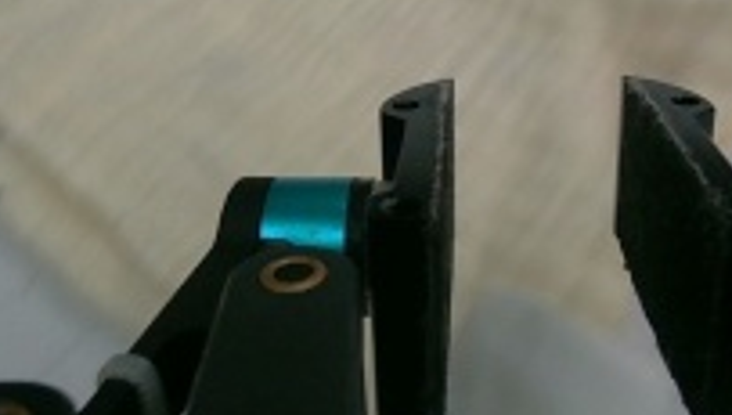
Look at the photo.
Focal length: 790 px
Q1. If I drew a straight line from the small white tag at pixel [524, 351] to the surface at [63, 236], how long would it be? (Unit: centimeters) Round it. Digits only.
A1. 10

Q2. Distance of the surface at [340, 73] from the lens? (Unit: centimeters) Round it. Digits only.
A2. 19

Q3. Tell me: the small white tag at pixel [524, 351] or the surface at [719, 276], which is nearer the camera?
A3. surface at [719, 276]

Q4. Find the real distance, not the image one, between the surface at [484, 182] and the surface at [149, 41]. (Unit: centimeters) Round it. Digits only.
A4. 10

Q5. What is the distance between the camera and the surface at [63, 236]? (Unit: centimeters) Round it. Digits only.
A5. 18

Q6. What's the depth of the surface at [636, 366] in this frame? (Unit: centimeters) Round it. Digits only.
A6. 14

